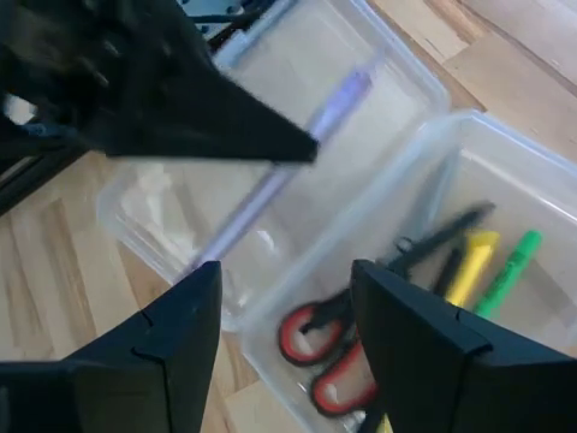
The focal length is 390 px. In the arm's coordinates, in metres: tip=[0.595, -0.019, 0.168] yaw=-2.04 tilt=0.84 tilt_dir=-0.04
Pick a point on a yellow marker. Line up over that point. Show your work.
Yellow marker: pixel (482, 239)
Going straight down, the gripper lands at: (383, 336)
Offset right in the image ≈ 0.066 m
Offset up in the image ≈ 0.055 m
Image right, in the arm's axes = (cos(yaw), sin(yaw)) = (cos(-2.04), sin(-2.04)) = (-0.452, -0.892)
Image up, in the arm's axes = (-sin(yaw), cos(yaw)) = (0.892, -0.452)
Move = offset right × image right + offset up × image up = 0.066 × (-0.452, -0.892) + 0.055 × (0.892, -0.452) = (0.019, -0.084) m
New position = tip + move = (0.595, -0.019) + (0.019, -0.084) = (0.614, -0.103) m
Distance to move = √(0.019² + (-0.084)²) = 0.086 m
Lined up to begin with (within 0.02 m)? 0.086 ≥ 0.02, so no
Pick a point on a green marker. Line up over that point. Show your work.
Green marker: pixel (522, 254)
Going straight down, the gripper lands at: (383, 336)
Offset right in the image ≈ 0.086 m
Offset up in the image ≈ 0.045 m
Image right, in the arm's axes = (cos(yaw), sin(yaw)) = (cos(-2.04), sin(-2.04)) = (-0.452, -0.892)
Image up, in the arm's axes = (-sin(yaw), cos(yaw)) = (0.892, -0.452)
Move = offset right × image right + offset up × image up = 0.086 × (-0.452, -0.892) + 0.045 × (0.892, -0.452) = (0.001, -0.097) m
New position = tip + move = (0.595, -0.019) + (0.001, -0.097) = (0.596, -0.116) m
Distance to move = √(0.001² + (-0.097)²) = 0.097 m
Lined up to begin with (within 0.02 m)? 0.097 ≥ 0.02, so no
